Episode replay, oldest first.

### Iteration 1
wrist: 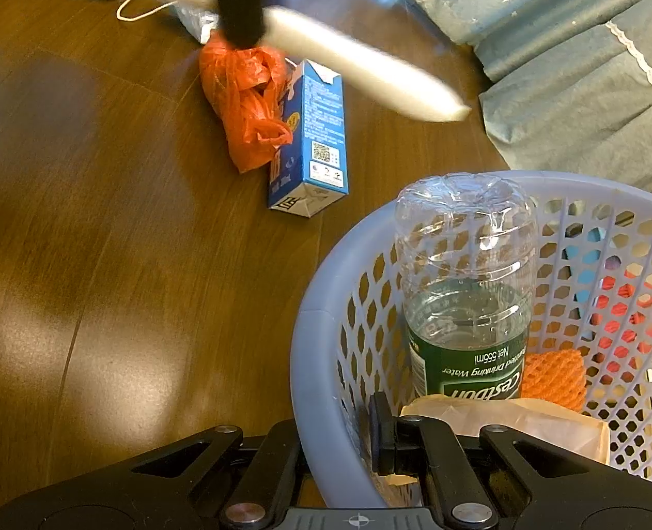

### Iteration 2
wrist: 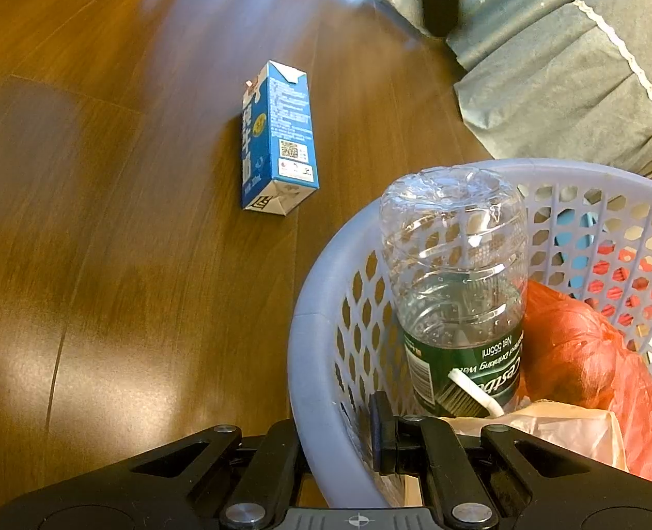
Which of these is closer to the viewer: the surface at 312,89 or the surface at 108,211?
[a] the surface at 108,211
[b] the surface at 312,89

[a] the surface at 108,211

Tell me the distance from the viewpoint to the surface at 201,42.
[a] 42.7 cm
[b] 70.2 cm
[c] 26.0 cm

[a] 42.7 cm

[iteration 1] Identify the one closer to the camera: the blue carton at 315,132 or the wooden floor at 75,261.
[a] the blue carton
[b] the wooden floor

[b] the wooden floor

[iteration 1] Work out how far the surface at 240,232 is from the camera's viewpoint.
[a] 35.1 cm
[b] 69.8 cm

[a] 35.1 cm

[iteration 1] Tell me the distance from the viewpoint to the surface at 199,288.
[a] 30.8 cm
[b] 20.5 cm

[a] 30.8 cm

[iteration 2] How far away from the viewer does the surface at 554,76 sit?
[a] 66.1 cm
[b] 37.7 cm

[a] 66.1 cm

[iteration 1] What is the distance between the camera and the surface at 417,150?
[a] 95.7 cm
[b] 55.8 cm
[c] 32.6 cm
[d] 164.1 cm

[b] 55.8 cm

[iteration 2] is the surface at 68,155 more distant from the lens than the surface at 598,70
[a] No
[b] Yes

[a] No

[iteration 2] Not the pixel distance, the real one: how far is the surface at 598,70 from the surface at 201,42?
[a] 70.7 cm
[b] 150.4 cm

[a] 70.7 cm

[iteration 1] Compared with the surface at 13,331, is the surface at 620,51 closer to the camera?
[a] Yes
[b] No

[b] No

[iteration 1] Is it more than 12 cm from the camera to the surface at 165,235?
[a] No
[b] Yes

[b] Yes

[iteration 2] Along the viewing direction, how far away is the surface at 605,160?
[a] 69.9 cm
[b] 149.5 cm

[a] 69.9 cm

